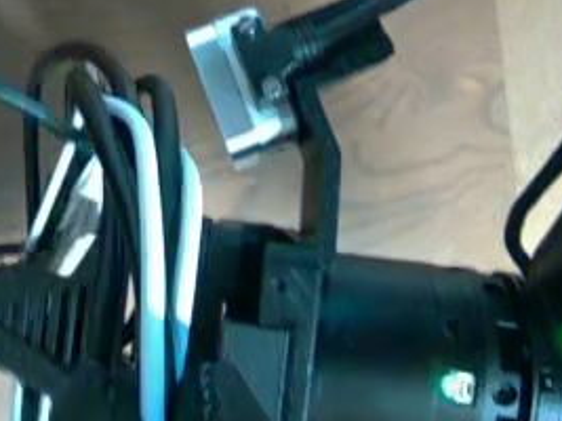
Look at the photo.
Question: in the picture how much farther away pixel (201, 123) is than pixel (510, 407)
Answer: Roughly 206 mm

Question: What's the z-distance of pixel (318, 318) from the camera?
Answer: Roughly 169 mm

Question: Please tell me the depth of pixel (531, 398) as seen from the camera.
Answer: Roughly 170 mm

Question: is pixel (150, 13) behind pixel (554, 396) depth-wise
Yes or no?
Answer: Yes

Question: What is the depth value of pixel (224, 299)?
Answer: Roughly 167 mm

